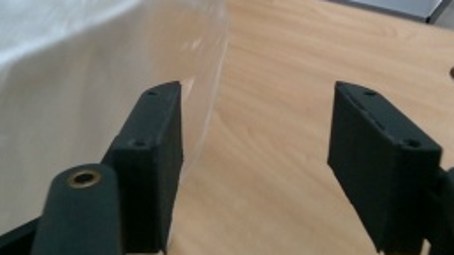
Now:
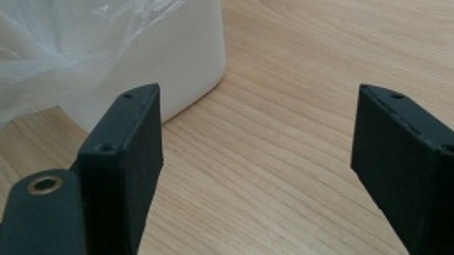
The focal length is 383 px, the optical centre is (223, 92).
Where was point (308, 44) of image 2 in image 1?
[269, 192]
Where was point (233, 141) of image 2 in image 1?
out of view
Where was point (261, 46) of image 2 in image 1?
[217, 190]
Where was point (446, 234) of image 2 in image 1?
on the gripper
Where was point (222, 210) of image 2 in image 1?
out of view
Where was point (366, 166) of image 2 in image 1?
on the gripper
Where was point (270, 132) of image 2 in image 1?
out of view
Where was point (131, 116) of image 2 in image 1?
on the gripper
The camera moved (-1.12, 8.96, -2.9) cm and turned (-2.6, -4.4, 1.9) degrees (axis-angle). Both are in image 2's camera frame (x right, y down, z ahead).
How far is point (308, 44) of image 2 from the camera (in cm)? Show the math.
Match in image 1: (269, 192)
Lens distortion: small
Without the rotation = (269, 192) rotated by (2.6, 4.4, -1.9) degrees = (302, 173)
Disparity in y = 173 - 44 = 129 px
Pixels from centre = 173 - 92 = 81 px
Depth = (focal length · move down - pixels from centre · move ahead) / disparity = (383 · 8.96 - 81 · (-2.9)) / 129 = (3431.68 - (-234.9)) / 129 = 3666.58 / 129 = 28.4 cm
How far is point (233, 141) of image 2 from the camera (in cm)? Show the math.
Match in image 1: out of view, so can't triangulate
Estimated depth ≈ 21.6 cm
